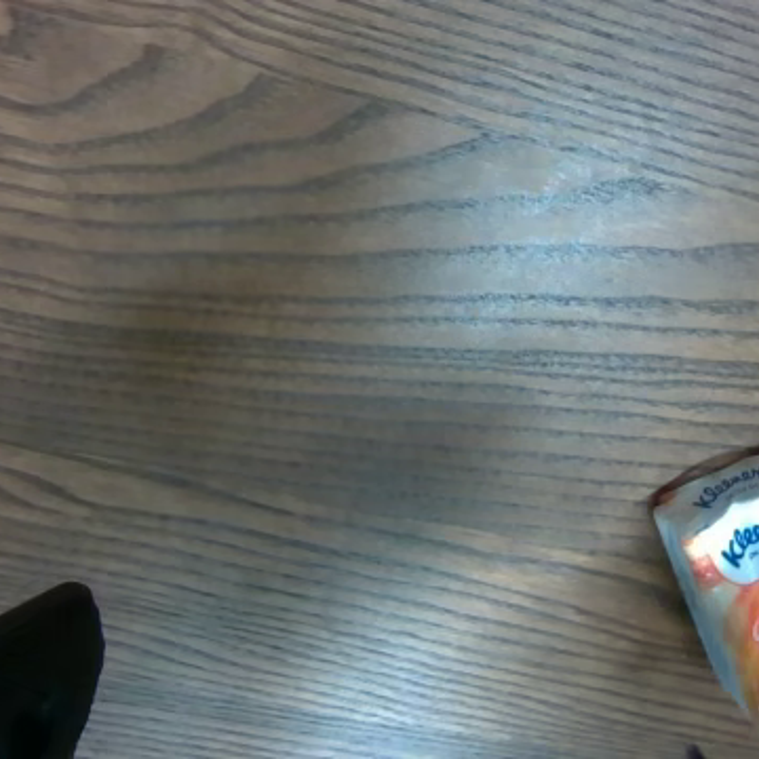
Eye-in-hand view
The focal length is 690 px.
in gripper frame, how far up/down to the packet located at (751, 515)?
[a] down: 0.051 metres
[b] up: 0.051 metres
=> [a] down: 0.051 metres
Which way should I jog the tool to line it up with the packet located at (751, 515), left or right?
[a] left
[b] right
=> [b] right
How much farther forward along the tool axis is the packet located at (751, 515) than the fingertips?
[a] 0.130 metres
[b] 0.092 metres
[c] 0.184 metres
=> [b] 0.092 metres
